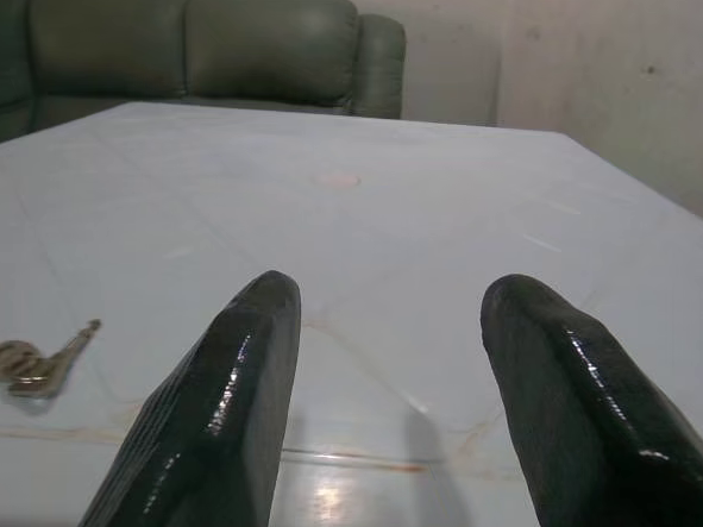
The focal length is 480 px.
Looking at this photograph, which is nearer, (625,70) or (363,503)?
(363,503)

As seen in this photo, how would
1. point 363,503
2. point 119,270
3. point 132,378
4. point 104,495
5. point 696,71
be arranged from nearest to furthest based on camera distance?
point 104,495 → point 363,503 → point 132,378 → point 119,270 → point 696,71

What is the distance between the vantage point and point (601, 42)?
1.010 metres

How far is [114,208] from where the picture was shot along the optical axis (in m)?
0.407

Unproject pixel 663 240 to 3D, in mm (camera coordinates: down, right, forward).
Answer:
(-21, 288, 444)

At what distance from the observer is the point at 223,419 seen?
59 millimetres

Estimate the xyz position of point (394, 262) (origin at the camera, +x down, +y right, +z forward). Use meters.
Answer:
(-0.001, 0.032, 0.358)

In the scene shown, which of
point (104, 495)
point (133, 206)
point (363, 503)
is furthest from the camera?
point (133, 206)

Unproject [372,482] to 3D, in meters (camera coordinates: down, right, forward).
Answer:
(0.084, 0.008, 0.185)

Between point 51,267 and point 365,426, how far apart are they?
0.237 m

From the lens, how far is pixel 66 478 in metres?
0.177

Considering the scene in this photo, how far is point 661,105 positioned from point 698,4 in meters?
0.162

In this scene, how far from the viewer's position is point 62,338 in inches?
9.76

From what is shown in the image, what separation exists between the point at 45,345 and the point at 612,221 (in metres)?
0.484

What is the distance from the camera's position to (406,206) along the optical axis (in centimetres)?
46.9

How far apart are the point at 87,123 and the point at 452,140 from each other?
22.81 inches

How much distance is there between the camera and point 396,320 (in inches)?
11.30

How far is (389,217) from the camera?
1.443 feet

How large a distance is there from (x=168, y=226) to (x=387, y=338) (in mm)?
213

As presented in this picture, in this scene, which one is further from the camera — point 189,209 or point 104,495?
point 189,209

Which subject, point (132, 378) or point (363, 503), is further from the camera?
point (132, 378)

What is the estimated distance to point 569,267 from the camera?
37.4 cm

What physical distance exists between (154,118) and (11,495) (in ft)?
2.429
